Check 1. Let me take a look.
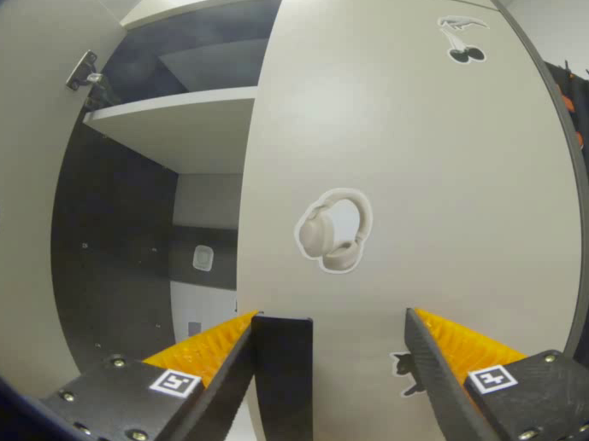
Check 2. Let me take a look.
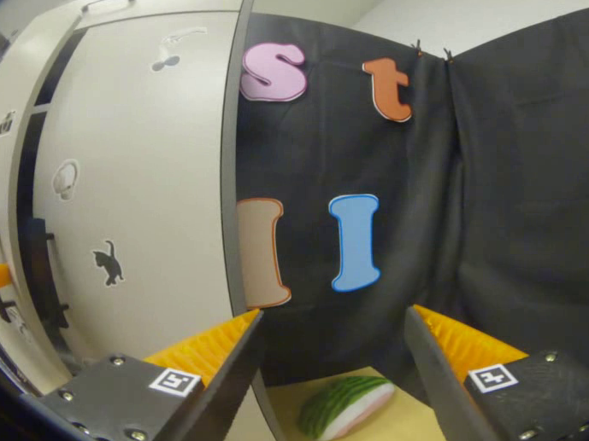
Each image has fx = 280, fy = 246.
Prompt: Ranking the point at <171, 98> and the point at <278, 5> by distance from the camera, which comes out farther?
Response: That would be the point at <278, 5>.

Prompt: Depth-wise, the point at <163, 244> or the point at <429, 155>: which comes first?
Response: The point at <163, 244> is closer to the camera.

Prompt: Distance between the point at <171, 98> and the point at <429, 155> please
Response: 31.0 inches

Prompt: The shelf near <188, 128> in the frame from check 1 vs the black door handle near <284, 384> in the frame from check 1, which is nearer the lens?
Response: Looks like the black door handle.

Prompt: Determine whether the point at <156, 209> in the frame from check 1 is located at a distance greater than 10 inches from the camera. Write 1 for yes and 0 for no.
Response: 1

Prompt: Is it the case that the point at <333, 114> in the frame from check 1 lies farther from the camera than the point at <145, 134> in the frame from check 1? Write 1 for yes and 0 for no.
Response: 0

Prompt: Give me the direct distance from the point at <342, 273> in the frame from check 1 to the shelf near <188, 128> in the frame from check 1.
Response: I get 9.5 inches.

